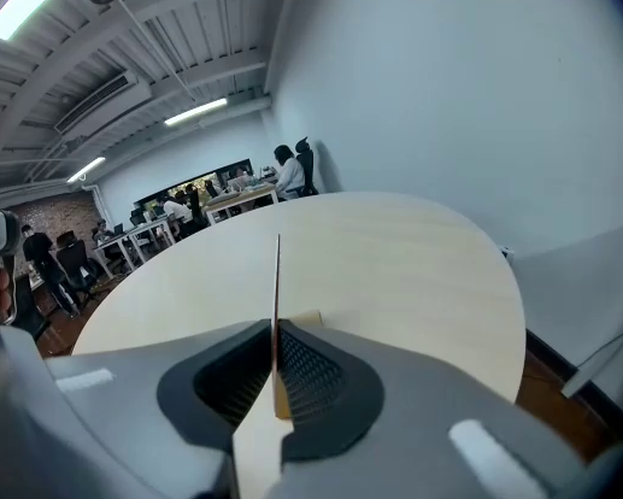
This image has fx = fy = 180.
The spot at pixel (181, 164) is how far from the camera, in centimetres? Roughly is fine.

330 cm.

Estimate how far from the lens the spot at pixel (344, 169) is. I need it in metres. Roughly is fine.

1.84 m.

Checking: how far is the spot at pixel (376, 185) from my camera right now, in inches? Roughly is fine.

58 in.

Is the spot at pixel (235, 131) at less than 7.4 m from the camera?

Yep.

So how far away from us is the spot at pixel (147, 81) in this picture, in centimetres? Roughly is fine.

139 cm.

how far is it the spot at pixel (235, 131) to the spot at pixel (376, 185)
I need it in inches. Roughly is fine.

148 in.

